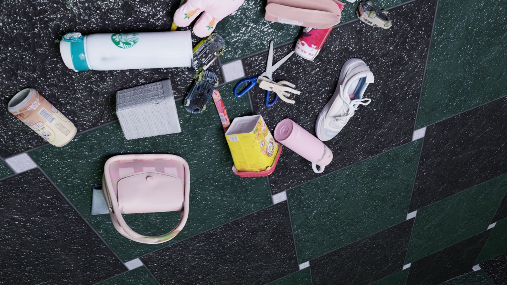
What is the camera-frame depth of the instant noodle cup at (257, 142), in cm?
88.5
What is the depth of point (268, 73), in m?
0.834
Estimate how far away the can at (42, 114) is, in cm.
70.4
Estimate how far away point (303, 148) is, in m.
0.953
